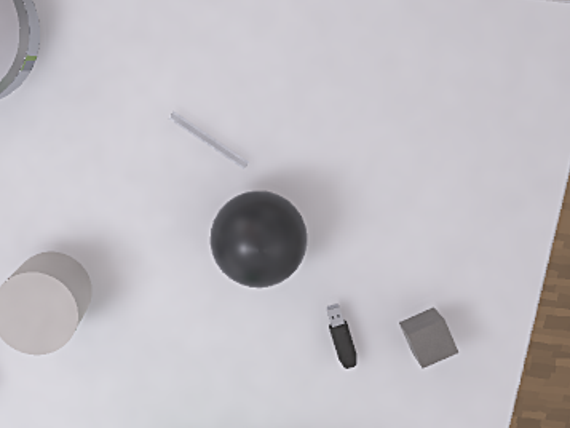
Question: Work out how far the cube at column 428, row 337 is from the camera's viewpoint.
A. 468 millimeters B. 220 millimeters
Answer: A

Question: What's the camera's distance to the cylinder at column 42, row 304?
A. 418 millimeters B. 739 millimeters
Answer: A

Question: How far is the ball at column 259, row 238 from me, looking through this camera?
A. 415 millimeters B. 242 millimeters C. 141 millimeters
Answer: A

Question: Need depth of the point at column 459, row 40 from the camera.
A. 460 millimeters B. 912 millimeters
Answer: A

Question: What's the depth of the plug at column 342, row 337 in this frame?
A. 274 millimeters B. 476 millimeters
Answer: B

